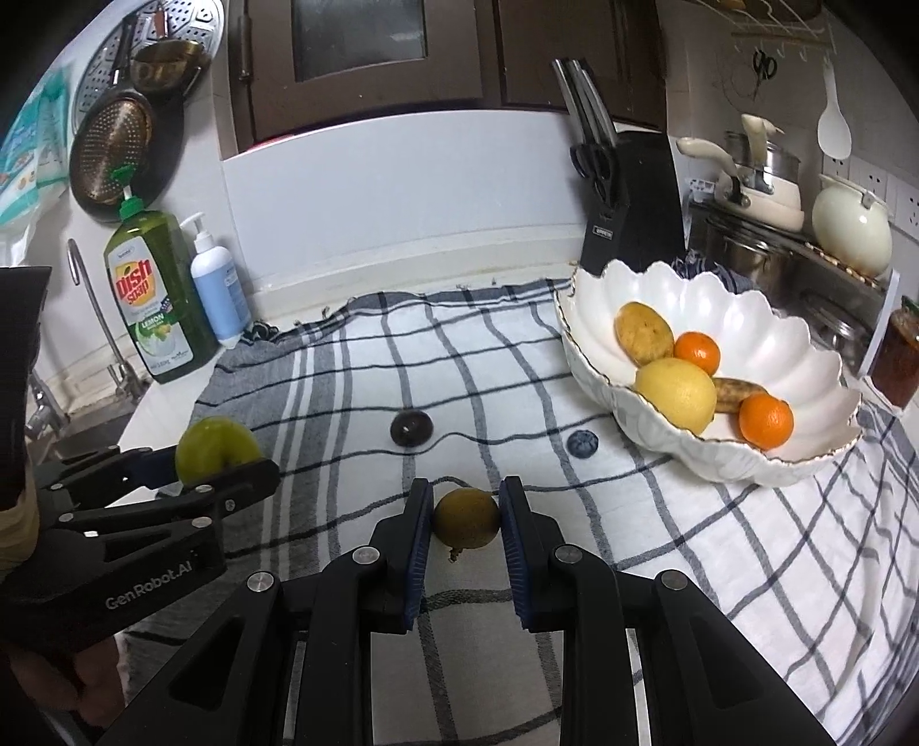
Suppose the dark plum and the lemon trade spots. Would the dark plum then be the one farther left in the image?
no

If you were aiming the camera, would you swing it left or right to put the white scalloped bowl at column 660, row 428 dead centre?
right

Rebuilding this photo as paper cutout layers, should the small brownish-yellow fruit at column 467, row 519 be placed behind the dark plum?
no

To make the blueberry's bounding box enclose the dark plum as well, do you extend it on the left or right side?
left

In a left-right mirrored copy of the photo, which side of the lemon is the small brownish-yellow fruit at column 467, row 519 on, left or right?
right

